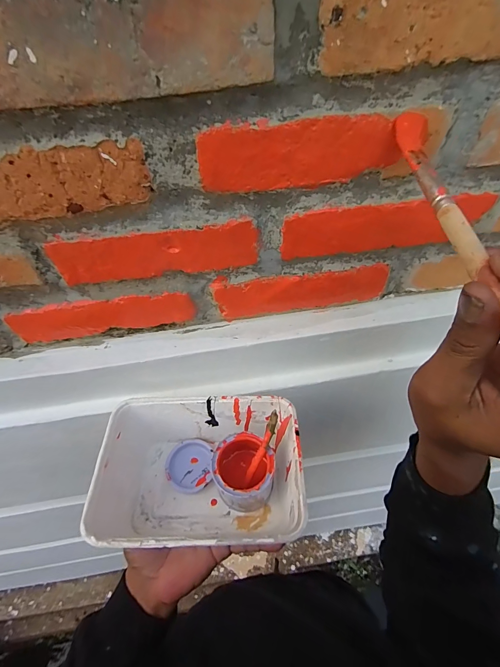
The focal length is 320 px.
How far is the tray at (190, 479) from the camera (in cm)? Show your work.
Endpoints: (84, 502), (306, 495)
Physical size ≈ 21.0 cm
Apparent size = √((306 − 84)² + (502 − 495)²) = 222 px
Distance from the camera = focal length × physical size / apparent size = 320 × 21.0 / 222 = 30.3 cm
